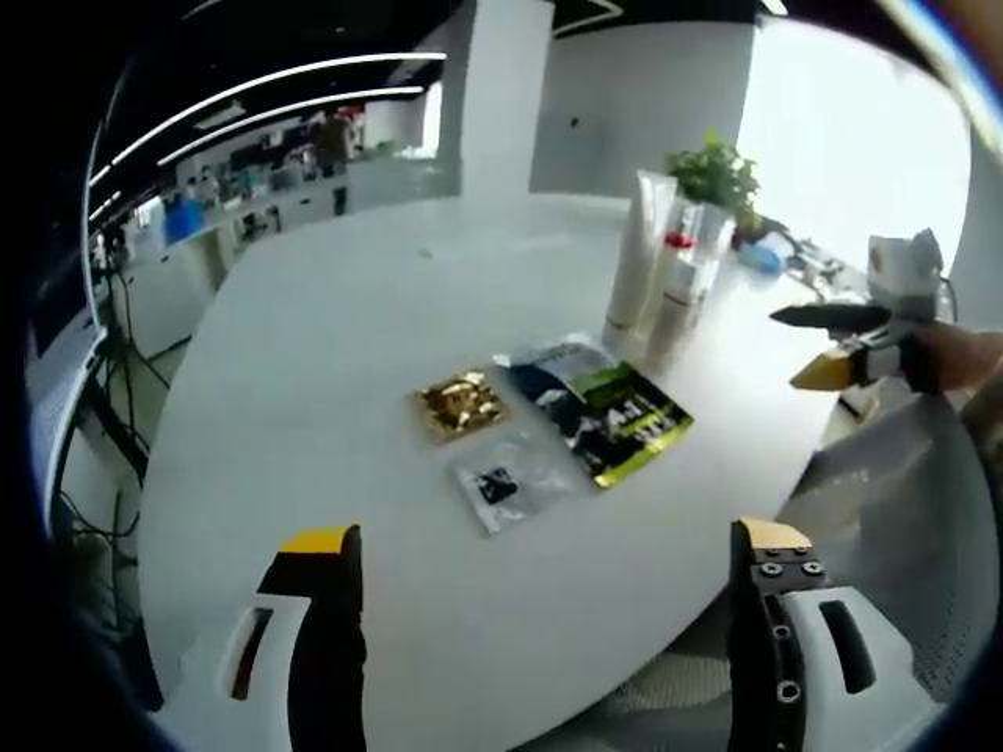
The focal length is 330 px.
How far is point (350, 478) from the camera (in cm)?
20.2
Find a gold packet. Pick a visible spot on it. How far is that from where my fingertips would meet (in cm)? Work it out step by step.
Where the fingertips would meet: pixel (527, 513), depth ~ 12.4 cm
Gold packet: pixel (458, 406), depth ~ 26.4 cm
Forward = object depth - fingertip depth = 26.4 - 12.4 = 14.0 cm
Right of the fingertips ~ -5.9 cm
Down from the fingertips ~ -3.4 cm
Straight-line distance = sqrt(forward**2 + right**2 + down**2) = sqrt(14.0**2 + (-5.9)**2 + (-3.4)**2) = 15.6 cm
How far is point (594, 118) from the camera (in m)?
2.25
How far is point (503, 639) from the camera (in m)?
0.14
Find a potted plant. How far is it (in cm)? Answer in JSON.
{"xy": [715, 179], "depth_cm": 74.9}
